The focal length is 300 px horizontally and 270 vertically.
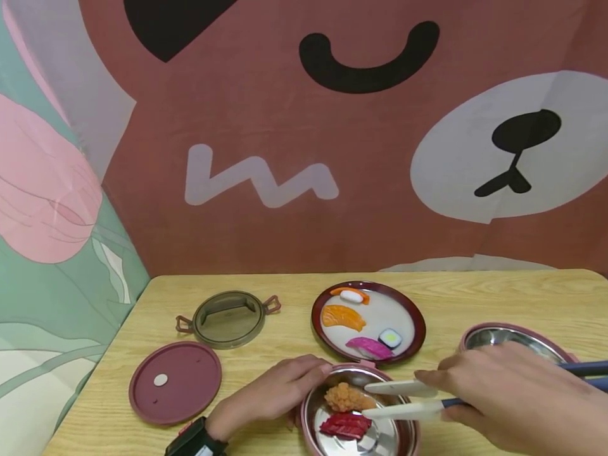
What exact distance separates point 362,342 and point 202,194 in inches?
16.20

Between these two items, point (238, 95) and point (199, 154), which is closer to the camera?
point (238, 95)

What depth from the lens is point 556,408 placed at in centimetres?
23.1

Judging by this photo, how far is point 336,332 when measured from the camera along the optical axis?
1.809ft

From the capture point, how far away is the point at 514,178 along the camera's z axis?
0.558m

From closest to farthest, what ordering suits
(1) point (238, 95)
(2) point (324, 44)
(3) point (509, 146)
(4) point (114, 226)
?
(2) point (324, 44) → (1) point (238, 95) → (3) point (509, 146) → (4) point (114, 226)

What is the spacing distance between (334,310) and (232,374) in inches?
8.61

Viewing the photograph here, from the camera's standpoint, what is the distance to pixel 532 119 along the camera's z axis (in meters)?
0.490

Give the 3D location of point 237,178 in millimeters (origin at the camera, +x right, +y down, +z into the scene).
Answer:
(-123, -101, 545)

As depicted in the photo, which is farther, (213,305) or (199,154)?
(213,305)

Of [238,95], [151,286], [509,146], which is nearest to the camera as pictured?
[238,95]

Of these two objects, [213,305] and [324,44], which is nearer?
[324,44]

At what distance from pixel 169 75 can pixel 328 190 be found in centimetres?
32.8

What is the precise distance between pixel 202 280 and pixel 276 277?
179mm

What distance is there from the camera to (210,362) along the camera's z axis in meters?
0.507

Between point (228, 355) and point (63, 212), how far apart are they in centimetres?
38.0

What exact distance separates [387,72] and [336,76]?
71 millimetres

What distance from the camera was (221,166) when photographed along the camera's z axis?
0.534 meters

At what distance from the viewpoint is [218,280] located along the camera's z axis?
70.3 cm

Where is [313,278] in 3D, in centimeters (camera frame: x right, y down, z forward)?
(2.0, 12.9, 68.2)

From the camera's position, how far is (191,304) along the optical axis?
0.634 m

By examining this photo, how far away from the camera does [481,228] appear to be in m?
0.622

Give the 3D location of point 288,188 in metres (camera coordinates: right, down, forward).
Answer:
(-0.030, -0.080, 0.549)
